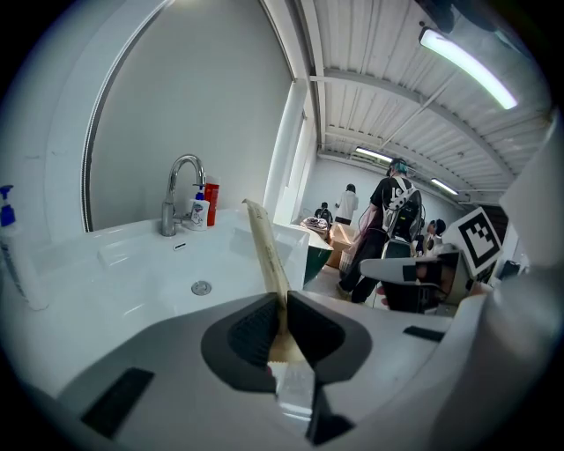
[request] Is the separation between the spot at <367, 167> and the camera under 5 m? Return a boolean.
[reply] true
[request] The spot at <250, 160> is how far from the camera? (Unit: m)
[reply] 1.05 m
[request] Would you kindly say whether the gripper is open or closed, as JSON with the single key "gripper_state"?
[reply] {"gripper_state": "closed"}
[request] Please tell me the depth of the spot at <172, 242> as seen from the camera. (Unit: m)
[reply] 0.34 m
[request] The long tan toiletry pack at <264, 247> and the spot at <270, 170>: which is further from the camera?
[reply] the spot at <270, 170>
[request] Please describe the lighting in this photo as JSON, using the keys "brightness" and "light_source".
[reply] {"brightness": "bright", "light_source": "ceiling strip lights"}
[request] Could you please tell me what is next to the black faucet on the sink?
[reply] The faucet is actually shiny silver rather than black, and a white bottle and a red container stand next to it.
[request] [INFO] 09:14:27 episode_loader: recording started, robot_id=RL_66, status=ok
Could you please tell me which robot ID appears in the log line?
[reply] The robot ID in the log line is RL_66.
